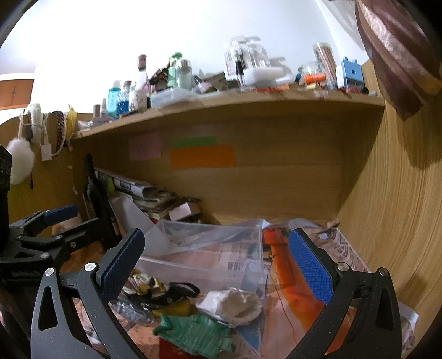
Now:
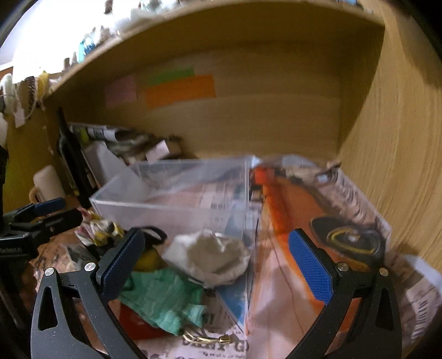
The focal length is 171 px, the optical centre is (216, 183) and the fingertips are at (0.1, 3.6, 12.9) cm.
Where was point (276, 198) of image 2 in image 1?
[282, 256]
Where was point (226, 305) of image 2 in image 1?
[245, 339]
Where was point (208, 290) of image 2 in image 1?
[232, 329]
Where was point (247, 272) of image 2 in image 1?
[259, 315]
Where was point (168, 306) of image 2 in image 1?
[207, 340]
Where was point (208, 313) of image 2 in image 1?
[233, 344]
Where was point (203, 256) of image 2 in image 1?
[229, 305]
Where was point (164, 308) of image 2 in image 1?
[204, 342]
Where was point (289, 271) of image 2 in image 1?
[290, 314]
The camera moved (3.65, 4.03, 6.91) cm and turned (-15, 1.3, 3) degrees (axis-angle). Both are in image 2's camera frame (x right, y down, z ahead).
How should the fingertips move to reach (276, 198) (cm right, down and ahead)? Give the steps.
Match in image 1: (282, 256)
Lens distortion: too large to triangulate
Estimated depth ≈ 32.8 cm
Right of the camera ≈ 12.0 cm
Down from the camera ≈ 3.1 cm
Offset = (right, down, depth) - fingertips = (12.0, 3.1, 32.8) - (0.1, 3.6, 12.9) = (11.9, -0.5, 19.9) cm
Is that point where the fingertips would close? no
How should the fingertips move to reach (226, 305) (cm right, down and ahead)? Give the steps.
Match in image 1: (245, 339)
Lens distortion: too large to triangulate
Estimated depth ≈ 15.1 cm
Right of the camera ≈ 1.1 cm
Down from the camera ≈ 13.4 cm
Offset = (right, down, depth) - fingertips = (1.1, 13.4, 15.1) - (0.1, 3.6, 12.9) = (1.0, 9.8, 2.2) cm
Is that point where the fingertips would close? no
